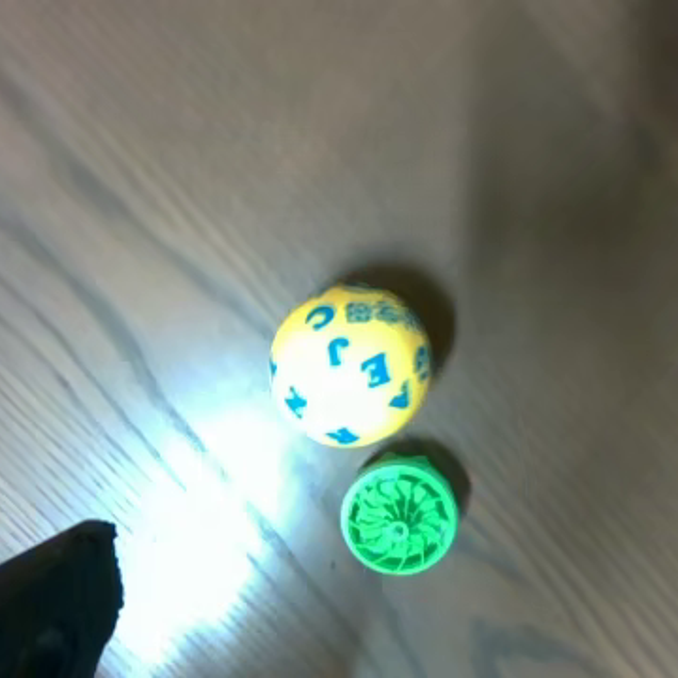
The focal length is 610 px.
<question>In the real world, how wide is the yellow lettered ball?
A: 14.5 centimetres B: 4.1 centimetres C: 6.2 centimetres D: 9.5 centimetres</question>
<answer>C</answer>
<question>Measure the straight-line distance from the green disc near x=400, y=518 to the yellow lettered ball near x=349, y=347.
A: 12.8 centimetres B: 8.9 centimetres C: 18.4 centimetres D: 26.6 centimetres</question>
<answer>B</answer>
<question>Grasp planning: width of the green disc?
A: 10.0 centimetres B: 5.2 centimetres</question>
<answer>B</answer>
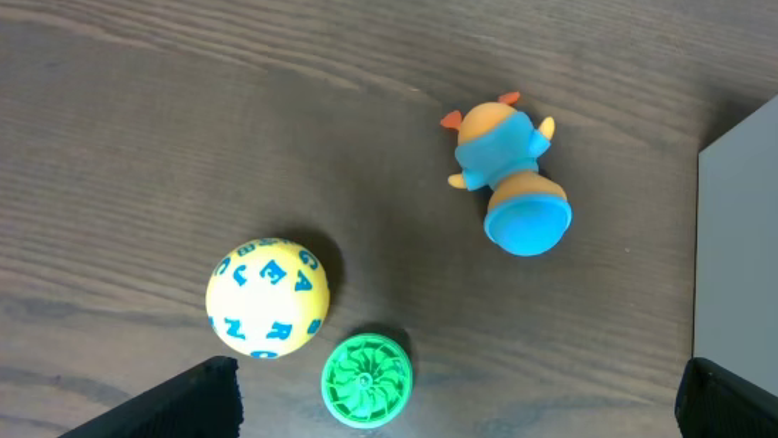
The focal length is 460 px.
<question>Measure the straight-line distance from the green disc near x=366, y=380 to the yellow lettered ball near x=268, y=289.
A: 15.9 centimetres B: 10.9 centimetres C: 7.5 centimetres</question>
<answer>C</answer>
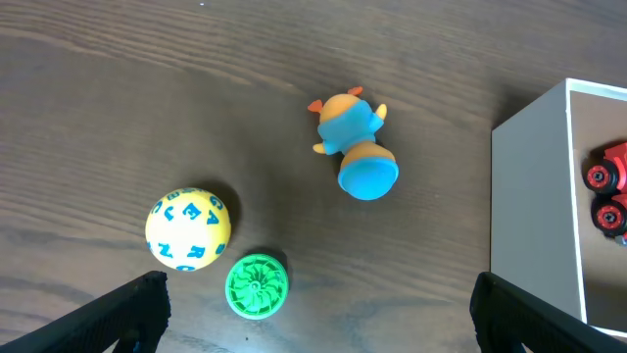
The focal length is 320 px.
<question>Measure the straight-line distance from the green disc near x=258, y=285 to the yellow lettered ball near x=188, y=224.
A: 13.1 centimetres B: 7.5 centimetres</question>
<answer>B</answer>
